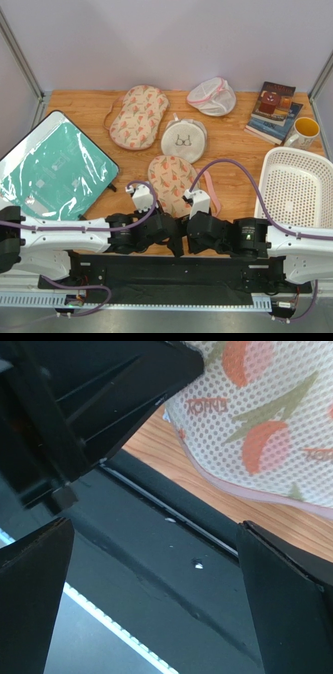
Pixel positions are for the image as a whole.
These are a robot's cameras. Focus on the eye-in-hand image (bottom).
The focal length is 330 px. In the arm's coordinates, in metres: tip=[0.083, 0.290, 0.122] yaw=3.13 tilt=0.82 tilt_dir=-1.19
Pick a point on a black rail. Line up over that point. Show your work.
Black rail: at (162, 538)
Where the gripper would land: (210, 494)
Gap right in the image ≈ -0.041 m
Gap up in the image ≈ -0.038 m
Image right, in the arm's axes = (cos(yaw), sin(yaw)) = (cos(3.13), sin(3.13)) = (-1.000, 0.012)
Image up, in the arm's axes = (-sin(yaw), cos(yaw)) = (-0.012, -1.000)
Move = gap right × image right + gap up × image up = -0.041 × (-1.000, 0.012) + (-0.038) × (-0.012, -1.000) = (0.041, 0.038) m
Goal = tip + move = (0.083, 0.290) + (0.041, 0.038) = (0.124, 0.328) m
Length of the move = √(0.041² + 0.038²) = 0.056 m
Already lined up (within 0.02 m)? 0.056 ≥ 0.02, so no
